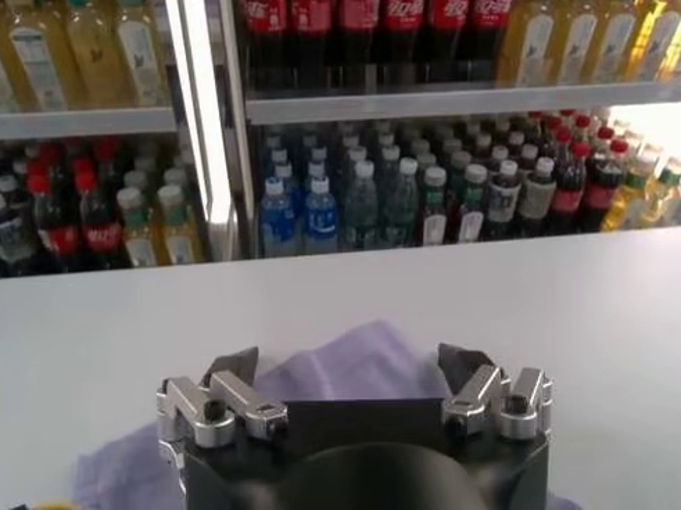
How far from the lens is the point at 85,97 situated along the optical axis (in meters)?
0.712

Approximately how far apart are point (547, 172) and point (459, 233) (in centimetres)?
19.8

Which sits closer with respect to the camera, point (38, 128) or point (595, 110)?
point (38, 128)

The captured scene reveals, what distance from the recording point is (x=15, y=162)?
0.873 m

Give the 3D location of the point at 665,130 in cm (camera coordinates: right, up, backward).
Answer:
(82.2, 31.4, -114.3)

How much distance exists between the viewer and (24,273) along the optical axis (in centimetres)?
80.8

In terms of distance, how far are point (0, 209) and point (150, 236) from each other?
24.5cm

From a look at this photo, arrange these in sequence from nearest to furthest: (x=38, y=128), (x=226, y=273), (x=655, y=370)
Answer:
(x=655, y=370) < (x=226, y=273) < (x=38, y=128)

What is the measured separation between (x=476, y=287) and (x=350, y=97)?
553mm

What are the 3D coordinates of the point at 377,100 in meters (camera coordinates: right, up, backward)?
(0.061, 0.252, -0.742)

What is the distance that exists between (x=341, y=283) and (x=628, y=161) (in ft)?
2.940

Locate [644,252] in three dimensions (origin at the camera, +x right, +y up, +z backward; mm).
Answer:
(192, 1, -285)

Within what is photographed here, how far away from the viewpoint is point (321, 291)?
25.3cm

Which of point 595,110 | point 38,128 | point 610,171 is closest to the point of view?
point 38,128

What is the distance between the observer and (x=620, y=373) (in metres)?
0.209

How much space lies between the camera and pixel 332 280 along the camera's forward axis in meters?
0.260

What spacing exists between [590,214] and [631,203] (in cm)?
9.5

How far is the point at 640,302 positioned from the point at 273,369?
201 millimetres

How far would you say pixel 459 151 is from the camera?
3.080ft

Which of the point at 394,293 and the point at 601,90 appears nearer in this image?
the point at 394,293

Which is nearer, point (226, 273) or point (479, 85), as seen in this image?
point (226, 273)

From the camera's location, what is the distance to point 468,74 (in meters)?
0.774

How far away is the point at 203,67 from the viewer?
58.9cm
